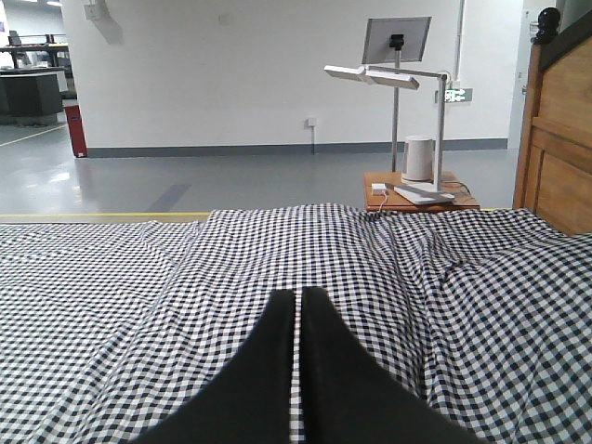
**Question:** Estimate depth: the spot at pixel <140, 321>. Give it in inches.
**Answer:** About 40.3 inches from the camera.

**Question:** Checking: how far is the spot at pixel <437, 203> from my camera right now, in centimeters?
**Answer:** That's 169.8 centimeters.

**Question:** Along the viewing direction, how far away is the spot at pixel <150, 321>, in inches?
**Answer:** Roughly 35.5 inches from the viewpoint.

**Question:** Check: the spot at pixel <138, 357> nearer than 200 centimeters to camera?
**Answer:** yep

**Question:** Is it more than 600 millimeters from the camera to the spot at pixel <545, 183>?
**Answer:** yep

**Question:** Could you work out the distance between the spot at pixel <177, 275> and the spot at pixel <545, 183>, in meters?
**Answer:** I get 1.087 meters.

